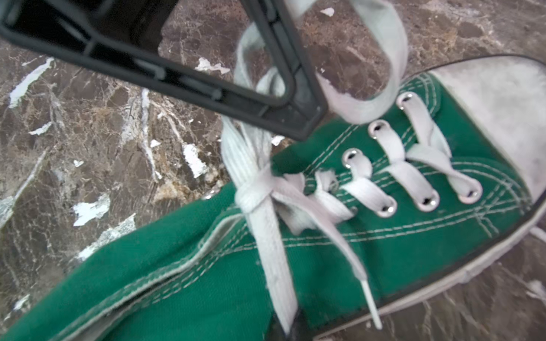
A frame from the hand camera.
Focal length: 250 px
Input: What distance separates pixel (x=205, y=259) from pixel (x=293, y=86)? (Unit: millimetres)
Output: 76
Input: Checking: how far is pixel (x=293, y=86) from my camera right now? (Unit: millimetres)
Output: 78
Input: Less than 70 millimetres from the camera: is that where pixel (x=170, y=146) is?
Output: no
